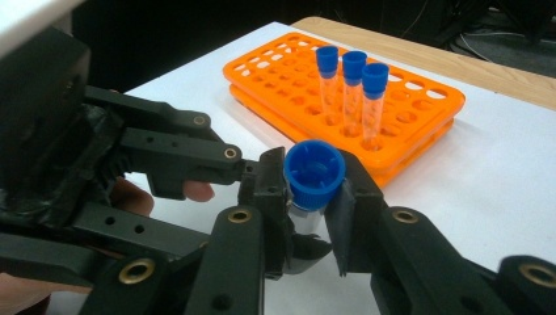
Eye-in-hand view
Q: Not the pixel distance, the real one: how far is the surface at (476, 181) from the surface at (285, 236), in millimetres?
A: 233
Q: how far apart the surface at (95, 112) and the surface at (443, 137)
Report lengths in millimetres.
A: 291
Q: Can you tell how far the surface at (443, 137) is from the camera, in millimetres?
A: 281
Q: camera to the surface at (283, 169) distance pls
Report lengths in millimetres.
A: 86
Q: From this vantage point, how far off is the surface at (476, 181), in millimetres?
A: 241
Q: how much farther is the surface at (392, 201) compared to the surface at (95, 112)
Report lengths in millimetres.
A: 123
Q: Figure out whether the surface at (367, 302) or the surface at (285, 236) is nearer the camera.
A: surface at (285, 236)
